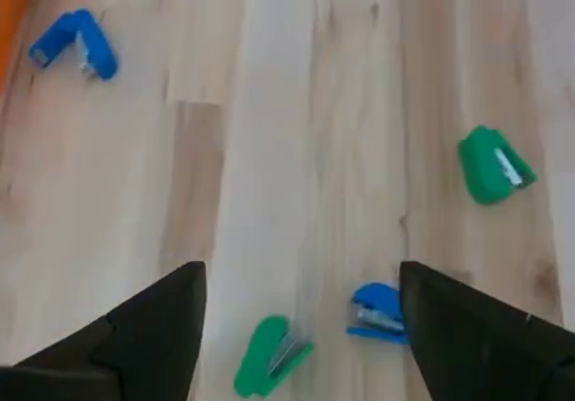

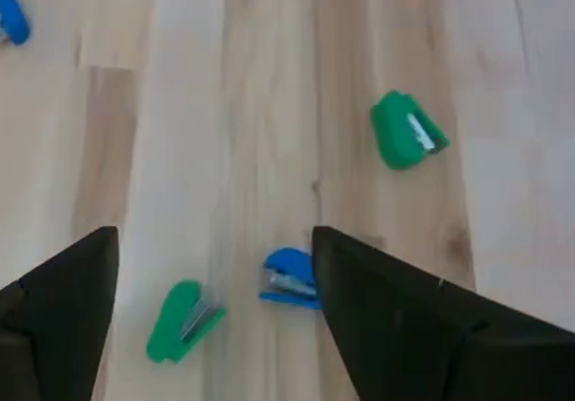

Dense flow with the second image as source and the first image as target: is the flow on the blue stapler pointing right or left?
right
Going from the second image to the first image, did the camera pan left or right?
left
